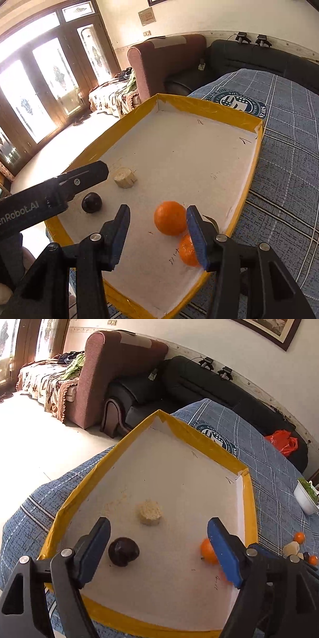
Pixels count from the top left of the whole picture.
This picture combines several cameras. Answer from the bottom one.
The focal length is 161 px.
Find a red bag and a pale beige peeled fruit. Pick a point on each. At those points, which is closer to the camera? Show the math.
Red bag: pixel (281, 442), depth ≈ 94.9 cm
Pale beige peeled fruit: pixel (149, 511), depth ≈ 17.8 cm
Compare the depths: 17.8 < 94.9
Closer: pale beige peeled fruit
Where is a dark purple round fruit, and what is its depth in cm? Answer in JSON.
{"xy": [124, 552], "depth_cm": 13.3}
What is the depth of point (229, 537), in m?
0.09
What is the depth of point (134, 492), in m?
0.20
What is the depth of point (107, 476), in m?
0.20
